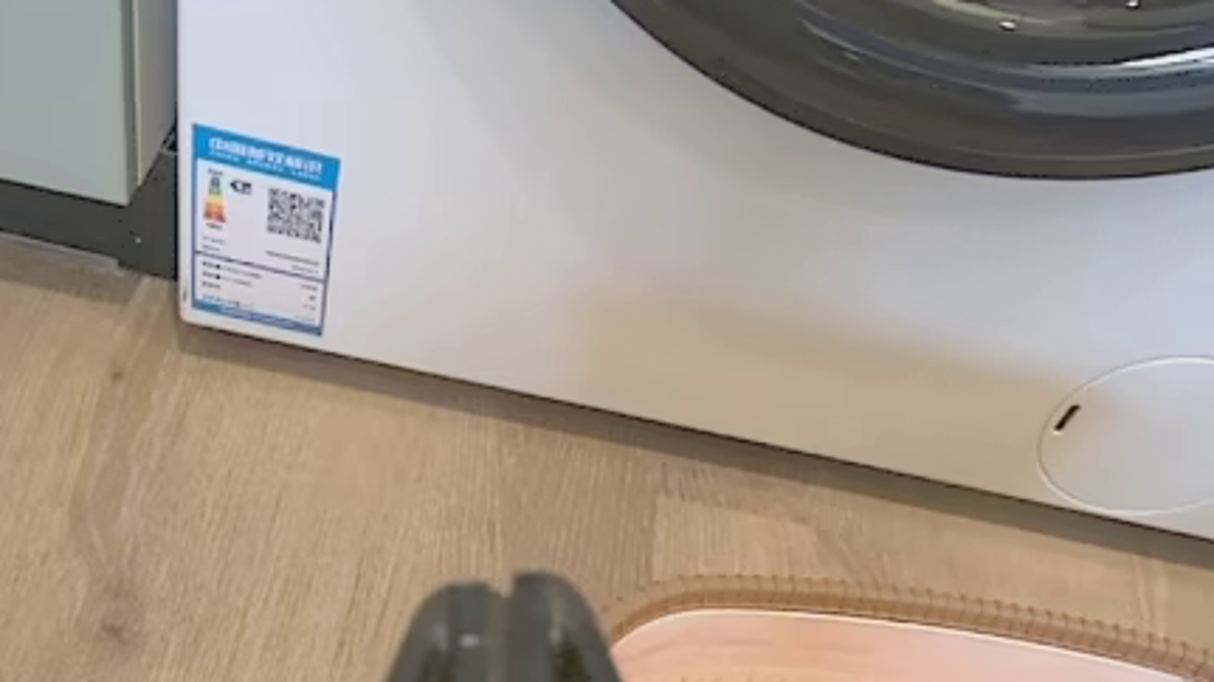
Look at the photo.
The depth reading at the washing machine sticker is 0.638 meters.
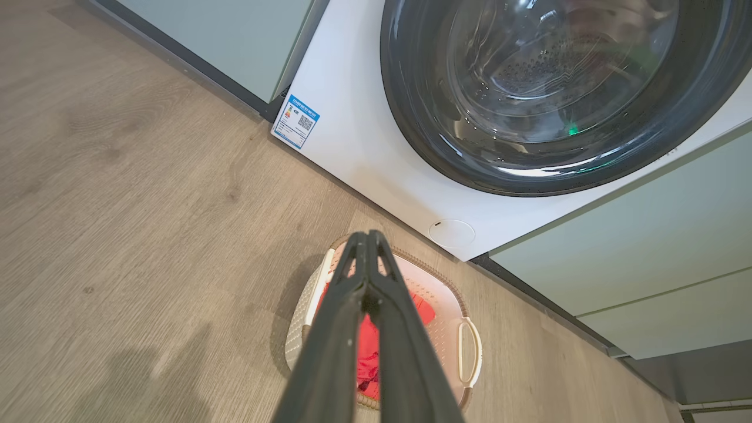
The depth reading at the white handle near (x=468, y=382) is 0.443 meters.
